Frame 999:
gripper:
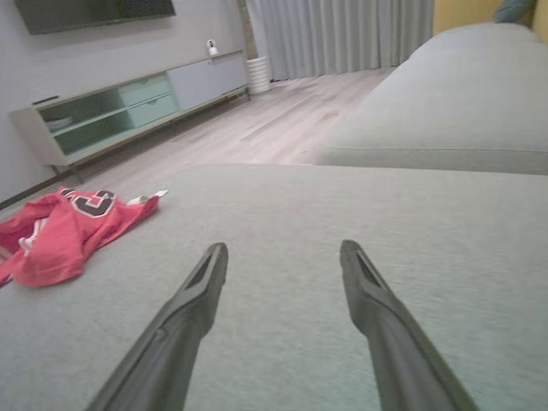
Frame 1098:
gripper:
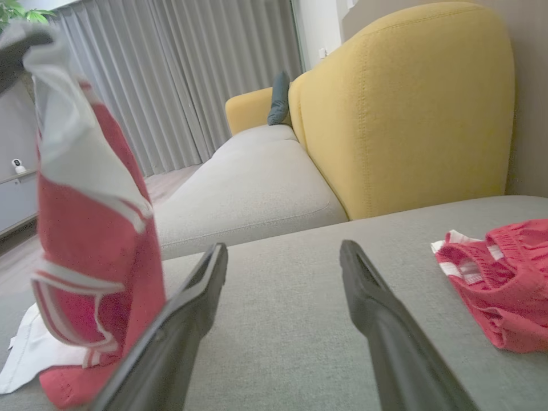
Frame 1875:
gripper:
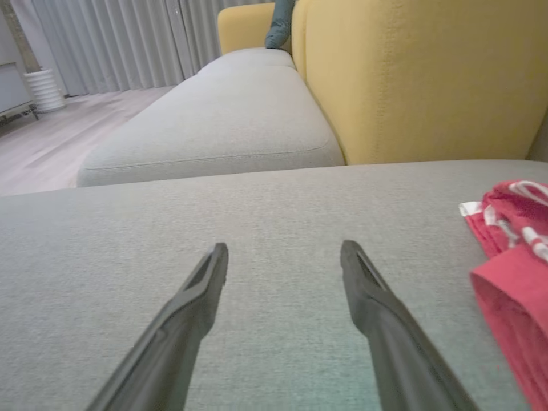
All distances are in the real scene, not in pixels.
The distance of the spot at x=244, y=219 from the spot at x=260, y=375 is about 14.7 centimetres.
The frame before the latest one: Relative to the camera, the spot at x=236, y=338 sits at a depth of 25.7 centimetres.
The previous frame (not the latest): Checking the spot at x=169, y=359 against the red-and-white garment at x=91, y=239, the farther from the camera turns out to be the red-and-white garment at x=91, y=239.
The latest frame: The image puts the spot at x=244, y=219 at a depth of 26.6 centimetres.
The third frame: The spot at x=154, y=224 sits 27.4 centimetres from the camera.
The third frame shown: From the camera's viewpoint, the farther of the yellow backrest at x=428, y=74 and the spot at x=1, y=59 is the spot at x=1, y=59.
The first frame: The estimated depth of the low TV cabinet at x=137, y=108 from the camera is 212.4 centimetres.
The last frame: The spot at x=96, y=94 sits 351.5 centimetres from the camera.
